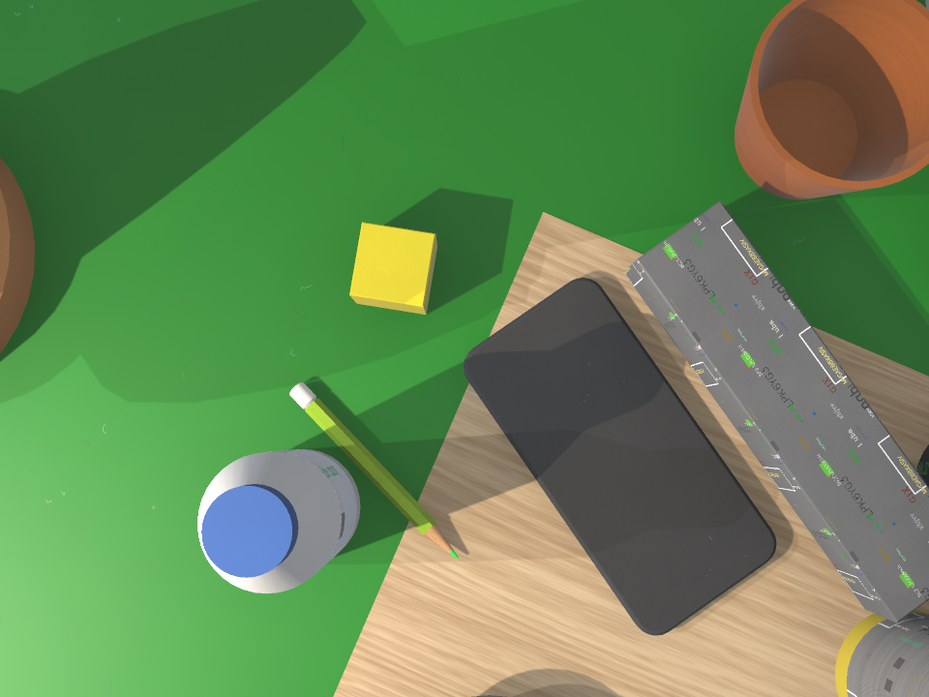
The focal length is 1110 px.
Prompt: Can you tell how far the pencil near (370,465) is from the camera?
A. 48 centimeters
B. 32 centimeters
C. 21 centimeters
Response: A

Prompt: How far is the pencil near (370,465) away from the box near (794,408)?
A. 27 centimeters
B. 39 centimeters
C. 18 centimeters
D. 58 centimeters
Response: C

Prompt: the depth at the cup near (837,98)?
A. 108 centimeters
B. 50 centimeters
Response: B

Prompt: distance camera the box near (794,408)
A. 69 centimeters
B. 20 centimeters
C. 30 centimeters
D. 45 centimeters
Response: D

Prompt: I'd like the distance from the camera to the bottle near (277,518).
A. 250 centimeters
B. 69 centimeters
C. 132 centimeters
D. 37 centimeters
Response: D

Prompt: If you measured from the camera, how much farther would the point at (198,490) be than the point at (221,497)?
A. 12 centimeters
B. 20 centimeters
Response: A

